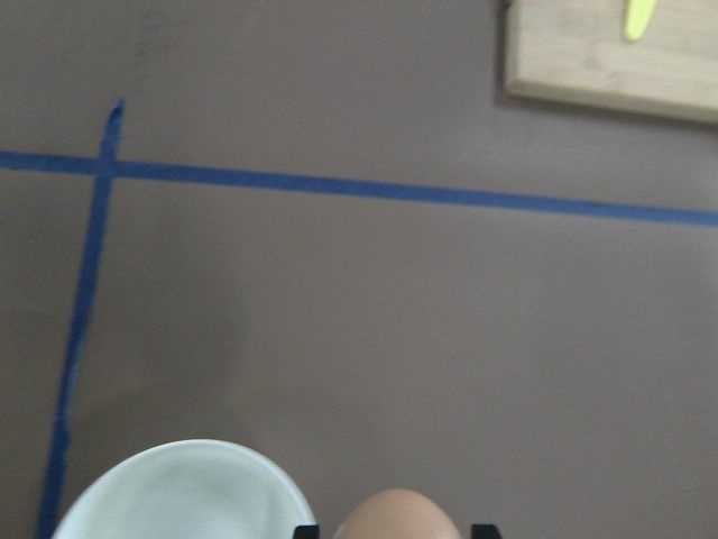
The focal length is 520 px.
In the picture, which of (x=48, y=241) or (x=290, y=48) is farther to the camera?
(x=290, y=48)

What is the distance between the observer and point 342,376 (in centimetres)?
30.0

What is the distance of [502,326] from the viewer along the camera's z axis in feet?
1.047

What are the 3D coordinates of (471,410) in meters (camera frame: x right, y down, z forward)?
(0.066, 0.081, 0.309)

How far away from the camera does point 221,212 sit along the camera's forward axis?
0.304m

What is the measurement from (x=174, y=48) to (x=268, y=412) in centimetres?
22.2

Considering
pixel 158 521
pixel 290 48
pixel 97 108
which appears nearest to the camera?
pixel 158 521

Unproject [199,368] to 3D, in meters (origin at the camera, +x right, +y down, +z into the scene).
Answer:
(-0.089, 0.053, 0.289)

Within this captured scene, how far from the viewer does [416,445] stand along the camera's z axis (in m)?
0.301

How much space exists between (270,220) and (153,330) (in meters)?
0.090

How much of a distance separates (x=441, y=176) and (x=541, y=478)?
7.55 inches

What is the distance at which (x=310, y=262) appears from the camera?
30.8 cm

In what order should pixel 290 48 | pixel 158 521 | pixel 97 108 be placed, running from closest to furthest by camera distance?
pixel 158 521
pixel 97 108
pixel 290 48

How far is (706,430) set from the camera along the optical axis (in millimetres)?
329

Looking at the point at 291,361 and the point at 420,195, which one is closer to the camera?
the point at 291,361

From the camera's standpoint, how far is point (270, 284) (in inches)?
11.90

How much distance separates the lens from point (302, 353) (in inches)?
11.77

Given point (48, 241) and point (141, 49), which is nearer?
point (48, 241)

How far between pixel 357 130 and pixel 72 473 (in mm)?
249

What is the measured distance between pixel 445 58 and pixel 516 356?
19.5 centimetres

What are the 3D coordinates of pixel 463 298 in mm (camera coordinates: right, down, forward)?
(64, 16, 318)

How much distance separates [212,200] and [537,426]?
0.771 feet

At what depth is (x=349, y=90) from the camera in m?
0.326
